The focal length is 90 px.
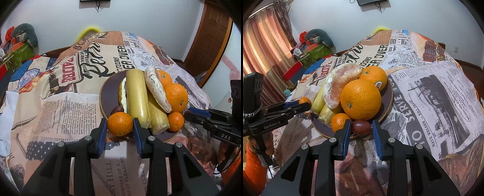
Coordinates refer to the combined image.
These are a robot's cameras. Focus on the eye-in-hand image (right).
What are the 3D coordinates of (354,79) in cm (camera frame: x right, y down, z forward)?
(-1.2, -4.0, 17.6)

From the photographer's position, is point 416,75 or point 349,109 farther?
point 416,75

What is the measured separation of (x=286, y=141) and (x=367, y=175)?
222 mm

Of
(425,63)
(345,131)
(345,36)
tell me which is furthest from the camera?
(345,36)

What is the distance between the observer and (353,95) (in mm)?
128

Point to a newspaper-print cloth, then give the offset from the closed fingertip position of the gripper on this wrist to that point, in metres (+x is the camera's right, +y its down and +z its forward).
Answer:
(431, 93), offset (0.140, -0.049, 0.019)

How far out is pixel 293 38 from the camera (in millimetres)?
1272

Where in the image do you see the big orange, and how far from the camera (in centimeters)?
(360, 99), 12.5 centimeters

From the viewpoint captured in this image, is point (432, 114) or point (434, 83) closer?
point (432, 114)

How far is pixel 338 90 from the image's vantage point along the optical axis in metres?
0.161

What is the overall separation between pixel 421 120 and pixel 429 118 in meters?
0.015

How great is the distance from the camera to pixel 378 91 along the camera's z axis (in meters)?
0.138

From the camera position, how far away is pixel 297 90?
385 millimetres

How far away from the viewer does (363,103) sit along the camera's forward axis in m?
0.125

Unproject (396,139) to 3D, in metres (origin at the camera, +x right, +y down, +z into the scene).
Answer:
(0.033, 0.037, 0.077)

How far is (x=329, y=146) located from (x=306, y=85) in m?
0.390

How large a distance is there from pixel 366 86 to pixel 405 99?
0.085 meters

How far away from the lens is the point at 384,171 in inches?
3.74

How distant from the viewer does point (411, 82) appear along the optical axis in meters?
0.180

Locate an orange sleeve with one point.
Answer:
(253, 162)
